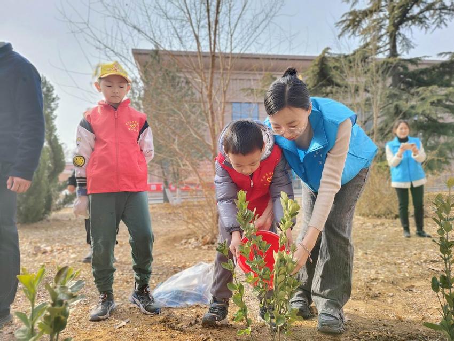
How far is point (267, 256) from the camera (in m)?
1.714
